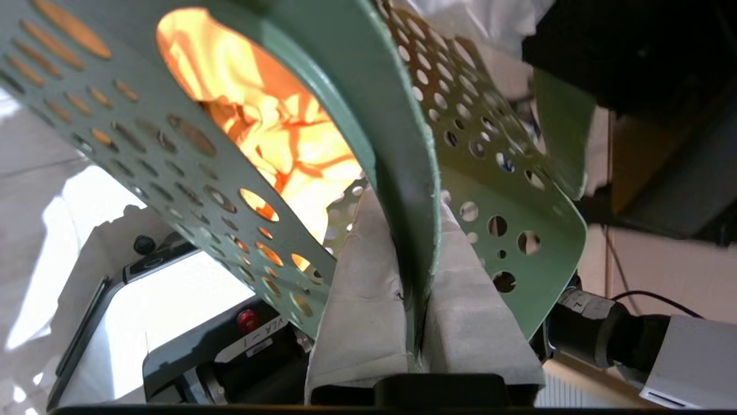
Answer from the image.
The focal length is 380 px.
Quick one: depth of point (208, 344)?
About 490 mm from the camera.
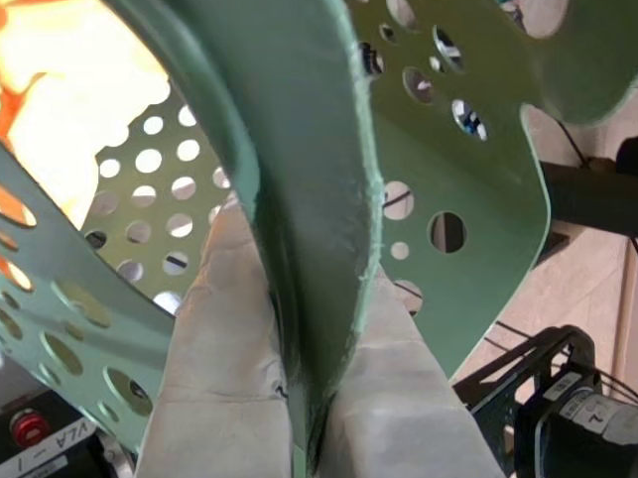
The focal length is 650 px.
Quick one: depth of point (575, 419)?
About 470 mm from the camera.
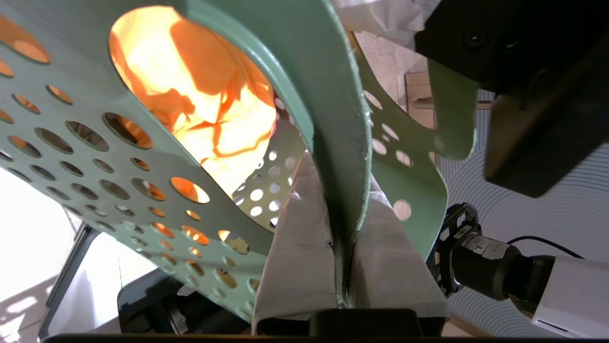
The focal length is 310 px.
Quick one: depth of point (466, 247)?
About 428 mm from the camera.
